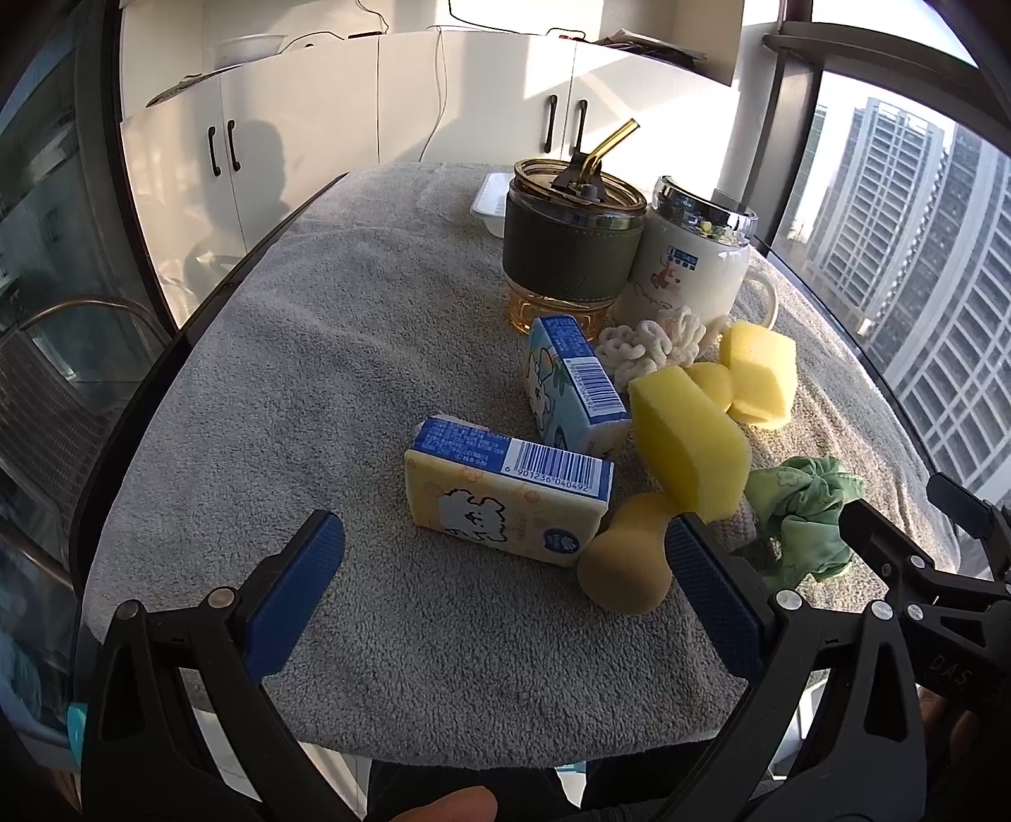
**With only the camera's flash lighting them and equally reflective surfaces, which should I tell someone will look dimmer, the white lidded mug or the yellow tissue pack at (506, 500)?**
The white lidded mug.

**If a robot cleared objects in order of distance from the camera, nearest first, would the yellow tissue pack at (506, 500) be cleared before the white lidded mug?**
Yes.

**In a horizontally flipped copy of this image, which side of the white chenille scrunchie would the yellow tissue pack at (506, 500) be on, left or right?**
Right.

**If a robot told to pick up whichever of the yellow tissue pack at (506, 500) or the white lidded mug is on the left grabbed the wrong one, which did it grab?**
The white lidded mug.

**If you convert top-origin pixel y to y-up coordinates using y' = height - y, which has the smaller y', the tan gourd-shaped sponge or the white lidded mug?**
The tan gourd-shaped sponge.

